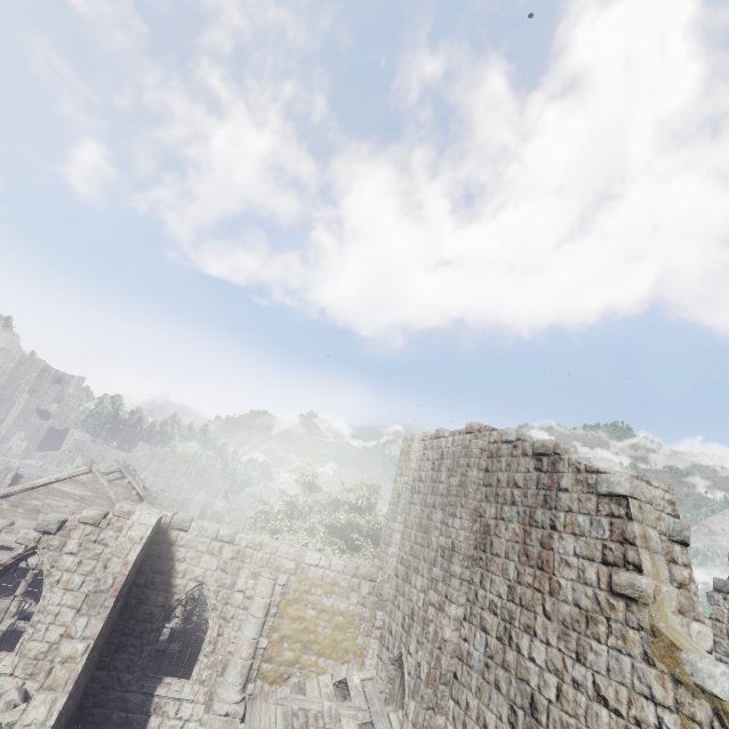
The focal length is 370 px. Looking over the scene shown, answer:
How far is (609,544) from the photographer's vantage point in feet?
25.1

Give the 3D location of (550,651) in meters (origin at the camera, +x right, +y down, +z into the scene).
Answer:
(4.06, 6.33, 7.94)

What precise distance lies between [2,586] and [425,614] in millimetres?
19558

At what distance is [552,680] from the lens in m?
7.67

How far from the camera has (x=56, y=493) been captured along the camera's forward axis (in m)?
18.9

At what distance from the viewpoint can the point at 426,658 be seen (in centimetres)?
1063

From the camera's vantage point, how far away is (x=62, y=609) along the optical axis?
11598mm

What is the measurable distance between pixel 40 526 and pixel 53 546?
2.58 ft

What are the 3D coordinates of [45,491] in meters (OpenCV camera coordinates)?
(-16.38, 6.67, 18.76)

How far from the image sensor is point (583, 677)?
7.16 m

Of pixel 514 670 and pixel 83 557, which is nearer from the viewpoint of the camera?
pixel 514 670

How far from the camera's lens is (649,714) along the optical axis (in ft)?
19.8

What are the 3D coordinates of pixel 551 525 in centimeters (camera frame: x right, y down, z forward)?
(468, 408, 911)

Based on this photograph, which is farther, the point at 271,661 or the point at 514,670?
the point at 271,661

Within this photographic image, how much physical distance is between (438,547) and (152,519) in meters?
9.70

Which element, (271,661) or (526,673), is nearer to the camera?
(526,673)

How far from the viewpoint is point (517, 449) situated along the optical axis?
11180mm

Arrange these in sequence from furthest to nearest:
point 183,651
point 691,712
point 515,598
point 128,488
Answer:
point 128,488
point 183,651
point 515,598
point 691,712

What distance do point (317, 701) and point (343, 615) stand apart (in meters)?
2.64

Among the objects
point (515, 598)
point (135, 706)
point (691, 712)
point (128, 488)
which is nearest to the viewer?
point (691, 712)

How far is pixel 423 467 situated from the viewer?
631 inches

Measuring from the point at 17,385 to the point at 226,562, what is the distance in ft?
317

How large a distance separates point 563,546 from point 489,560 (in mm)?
2619
